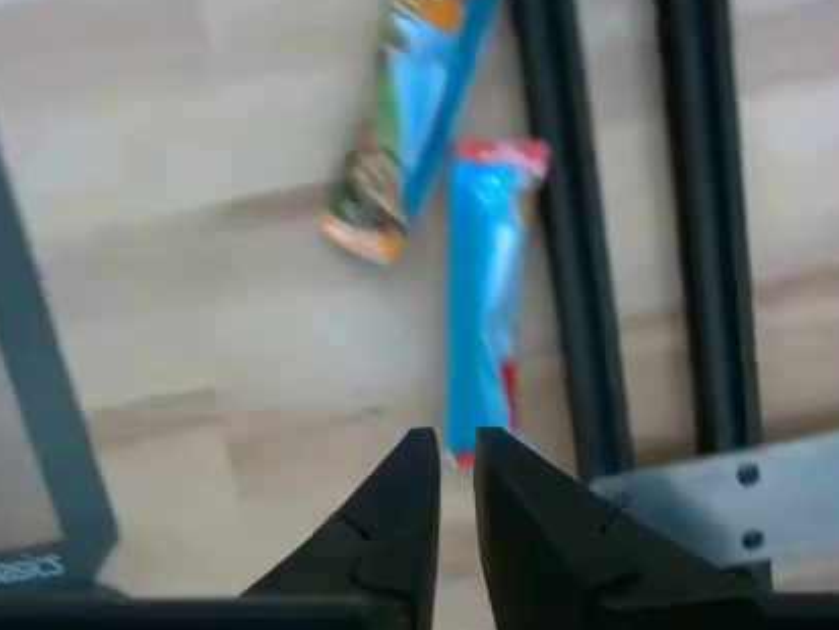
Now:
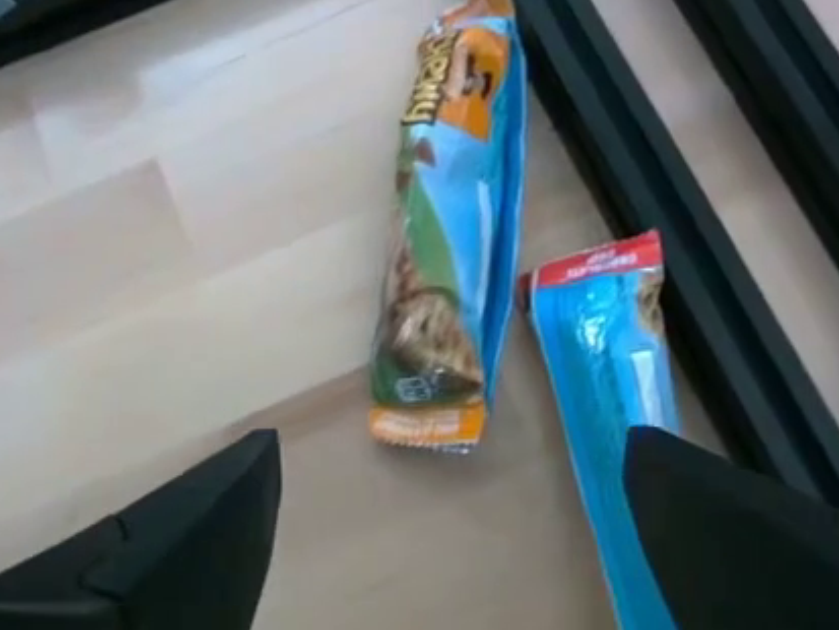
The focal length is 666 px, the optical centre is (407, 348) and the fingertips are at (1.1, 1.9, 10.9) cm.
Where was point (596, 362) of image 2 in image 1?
[480, 227]
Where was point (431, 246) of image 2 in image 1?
[390, 117]
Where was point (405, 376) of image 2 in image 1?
[352, 202]
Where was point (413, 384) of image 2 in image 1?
[356, 208]
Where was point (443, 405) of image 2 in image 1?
[374, 228]
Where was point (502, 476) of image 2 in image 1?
[402, 280]
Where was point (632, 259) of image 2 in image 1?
[524, 158]
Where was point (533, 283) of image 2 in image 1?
[458, 153]
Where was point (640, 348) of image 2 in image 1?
[509, 227]
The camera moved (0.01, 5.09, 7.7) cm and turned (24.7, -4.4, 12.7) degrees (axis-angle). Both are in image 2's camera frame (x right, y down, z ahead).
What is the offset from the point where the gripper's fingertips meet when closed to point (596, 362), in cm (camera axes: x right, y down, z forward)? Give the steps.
Match in image 1: (480, 227)
Lens distortion: small
With the camera's turn undone = (480, 227) rotated by (-24.7, 4.4, -12.7) degrees = (537, 497)
Disparity in y = 497 - 362 = 135 px
Pixels from centre = 497 - 348 = 149 px
Depth = (focal length · move down - pixels from centre · move ahead) / disparity = (666 · 5.09 - 149 · 7.7) / 135 = (3389.94 - 1147.3) / 135 = 2242.64 / 135 = 16.6 cm
Right of the camera = (x - centre x) · depth / focal length = (596 - 407) · 16.6 / 666 = 4.7 cm
Down from the camera = (y - centre y) · depth / focal length = (362 - 348) · 16.6 / 666 = 0.3 cm
From the fingertips = (right, down, depth) - fingertips = (4.7, 0.3, 16.6) - (1.1, 1.9, 10.9) = (3.6, -1.6, 5.7) cm
Would closing now pinch that exact spot? no
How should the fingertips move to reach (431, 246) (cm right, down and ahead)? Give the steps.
Match in image 1: (390, 117)
Lens distortion: small
With the camera's turn undone = (390, 117) rotated by (-24.7, 4.4, -12.7) degrees = (424, 414)
Disparity in y = 414 - 246 = 168 px
Pixels from centre = 414 - 348 = 66 px
Depth = (focal length · move down - pixels from centre · move ahead) / disparity = (666 · 5.09 - 66 · 7.7) / 168 = (3389.94 - 508.2) / 168 = 2881.74 / 168 = 17.2 cm
Right of the camera = (x - centre x) · depth / focal length = (431 - 407) · 17.2 / 666 = 0.6 cm
Down from the camera = (y - centre y) · depth / focal length = (246 - 348) · 17.2 / 666 = -2.6 cm
From the fingertips = (right, down, depth) - fingertips = (0.6, -2.6, 17.2) - (1.1, 1.9, 10.9) = (-0.5, -4.5, 6.3) cm
Would closing now pinch that exact spot? no
